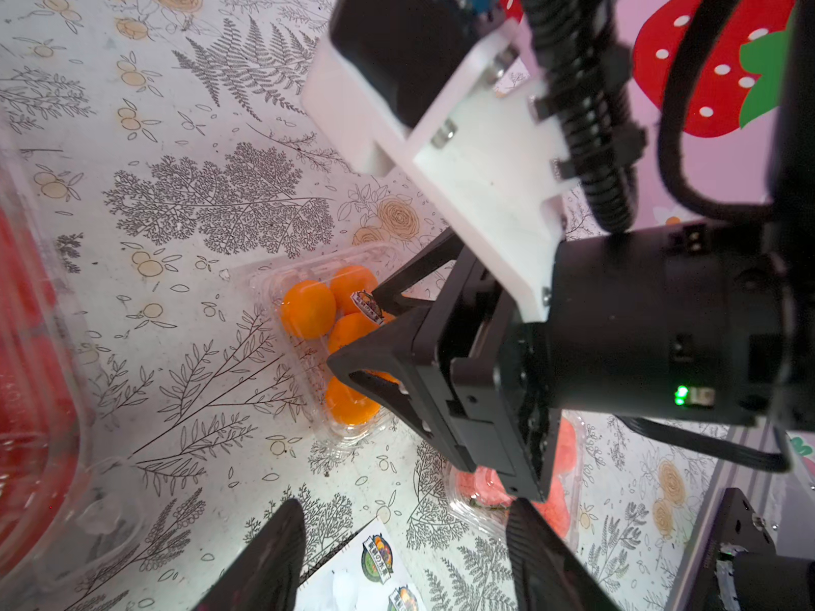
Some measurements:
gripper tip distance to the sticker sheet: 12 cm
